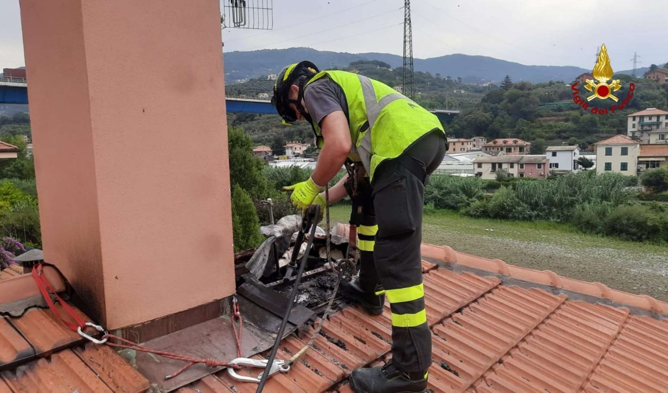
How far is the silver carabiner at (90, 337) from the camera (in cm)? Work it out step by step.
Edges: (78, 326), (106, 341)
Real size: about 13.0 cm
Size in pixels = sqrt((106 - 78)^2 + (341 - 326)^2) = 32 px
Focal length: about 440 px
Distance from the camera = focal length * real size / size in pixels = 440 * 13.0 / 32 = 178.8 cm
